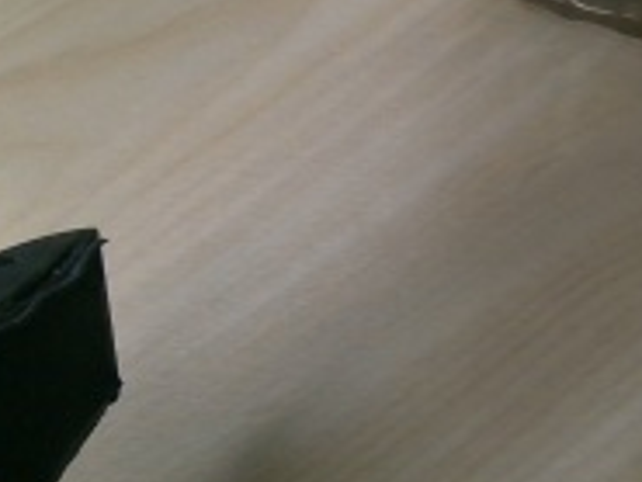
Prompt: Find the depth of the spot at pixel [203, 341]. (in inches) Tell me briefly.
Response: The spot at pixel [203, 341] lies at roughly 5.1 in from the camera.

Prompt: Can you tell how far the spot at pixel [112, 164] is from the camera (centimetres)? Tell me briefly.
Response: The distance between the lens and the spot at pixel [112, 164] is 14.4 cm.

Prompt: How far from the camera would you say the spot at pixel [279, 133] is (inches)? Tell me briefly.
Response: The spot at pixel [279, 133] lies at roughly 5.6 in from the camera.

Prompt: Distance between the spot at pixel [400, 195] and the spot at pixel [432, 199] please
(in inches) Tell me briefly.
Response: Between the spot at pixel [400, 195] and the spot at pixel [432, 199], the distance is 0.2 in.

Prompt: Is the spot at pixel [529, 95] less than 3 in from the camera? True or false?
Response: false

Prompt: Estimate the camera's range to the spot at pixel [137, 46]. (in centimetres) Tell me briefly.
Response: The spot at pixel [137, 46] has a depth from the camera of 15.4 cm.

